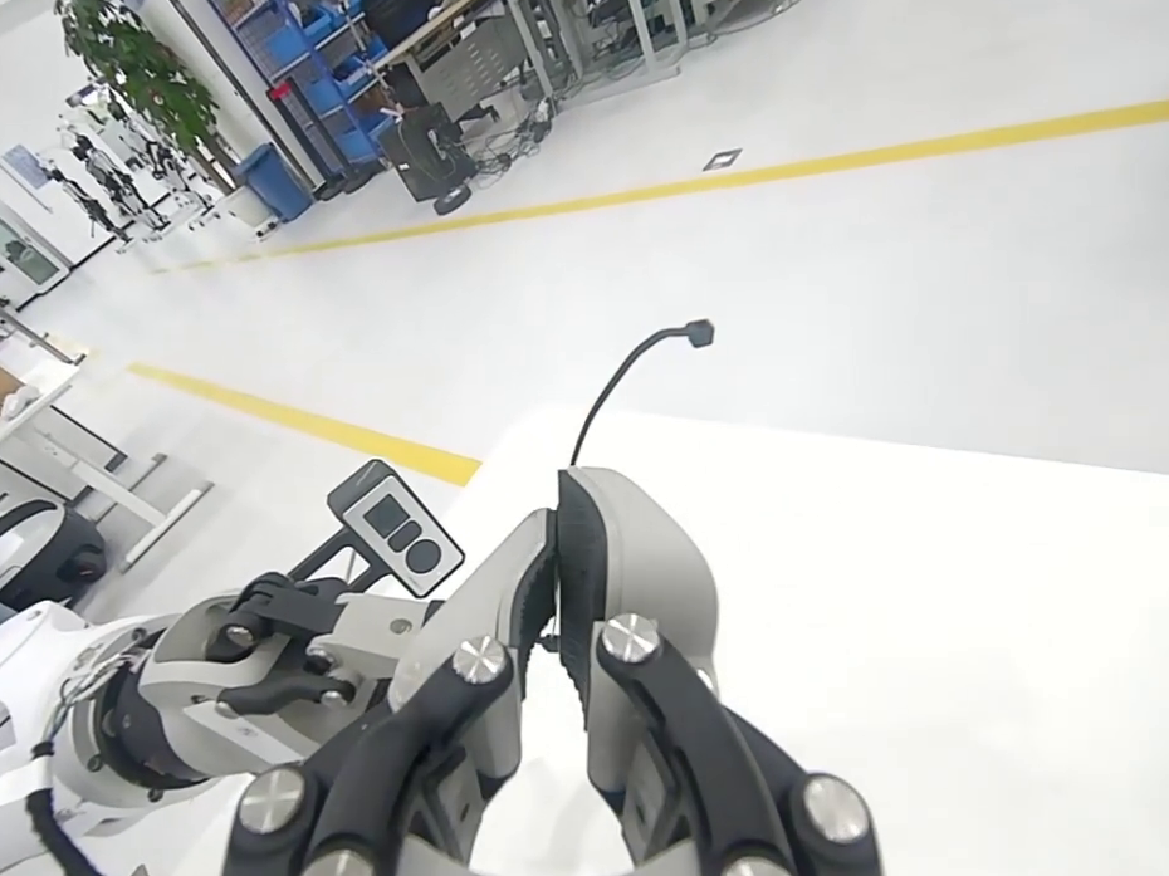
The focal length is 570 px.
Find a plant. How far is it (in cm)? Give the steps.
Pixel: (128, 60)
Opposite edges: (128, 106), (177, 57)
Size in pixels = sqrt((177 - 128)**2 + (106 - 57)**2) = 69 px
Physical size ~ 50.6 cm
Depth = focal length * physical size / size in pixels = 570 * 50.6 / 69 = 418.0 cm
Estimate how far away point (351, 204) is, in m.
4.33
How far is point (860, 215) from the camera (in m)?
1.66
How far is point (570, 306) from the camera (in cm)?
206.2
